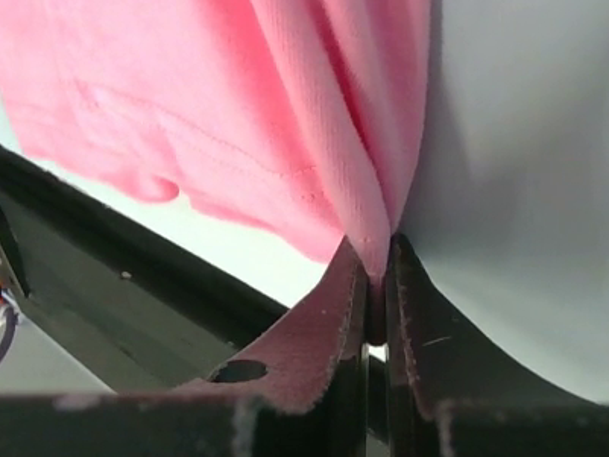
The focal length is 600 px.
Input: How far does the pink cloth seen at (234, 61) lie from the point of view of this shot, in inches? Round it. Digits only.
Output: 7
Input: From this vantage point, how far off is pixel (236, 210), in inches? Round it. Digits only.
Output: 8
Input: How far back from the lens is pixel (195, 246), in inches? Round it. Digits only.
Output: 10
Input: At what distance from the camera does pixel (384, 149) appear, in inches? Round it. Digits only.
Output: 5
Input: Depth estimate for pixel (407, 263), please. Answer in inches. Round it. Digits only.
Output: 5
Input: Please determine whether pixel (527, 94) is closer to the camera than pixel (354, 140). (Y/N)
Output: Y.
